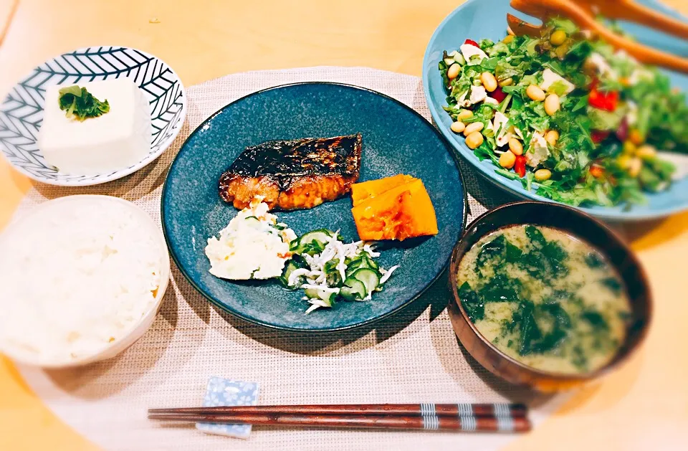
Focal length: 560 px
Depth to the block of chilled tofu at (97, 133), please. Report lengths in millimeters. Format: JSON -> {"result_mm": 406}
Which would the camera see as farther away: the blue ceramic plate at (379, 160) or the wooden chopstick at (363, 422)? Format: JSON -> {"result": "blue ceramic plate"}
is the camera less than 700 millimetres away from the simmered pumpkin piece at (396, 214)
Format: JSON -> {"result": true}
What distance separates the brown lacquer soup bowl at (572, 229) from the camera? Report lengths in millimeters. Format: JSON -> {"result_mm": 288}
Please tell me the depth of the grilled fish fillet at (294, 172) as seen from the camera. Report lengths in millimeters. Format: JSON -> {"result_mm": 414}
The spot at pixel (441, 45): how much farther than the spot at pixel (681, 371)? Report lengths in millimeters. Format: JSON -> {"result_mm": 189}
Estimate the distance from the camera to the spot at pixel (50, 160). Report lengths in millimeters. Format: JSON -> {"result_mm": 408}
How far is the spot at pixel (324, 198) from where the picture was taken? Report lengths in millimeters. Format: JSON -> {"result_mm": 421}
